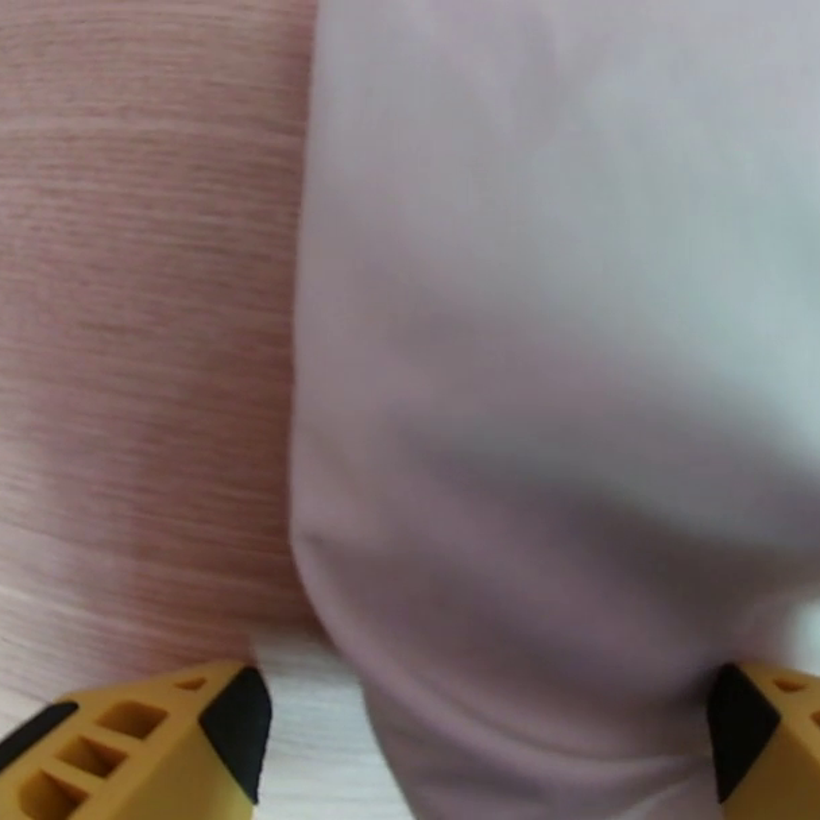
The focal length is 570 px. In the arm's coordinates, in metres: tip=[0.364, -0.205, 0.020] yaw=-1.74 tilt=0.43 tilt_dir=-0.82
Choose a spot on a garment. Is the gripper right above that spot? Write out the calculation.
Garment: at (532, 348)
Spot straight below the gripper: (491, 693)
Offset right in the picture ≈ 0.005 m
Offset up in the picture ≈ 0.060 m
Picture right, in the arm's axes = (cos(yaw), sin(yaw)) = (cos(-1.74), sin(-1.74)) = (-0.168, -0.986)
Picture up, in the arm's axes = (-sin(yaw), cos(yaw)) = (0.986, -0.168)
Move = offset right × picture right + offset up × picture up = 0.005 × (-0.168, -0.986) + 0.060 × (0.986, -0.168) = (0.058, -0.015) m
Target = tip + move = (0.364, -0.205) + (0.058, -0.015) = (0.422, -0.220) m
Length of the move = √(0.058² + (-0.015)²) = 0.060 m
Lined up (within 0.02 m)? 0.060 ≥ 0.02, so no
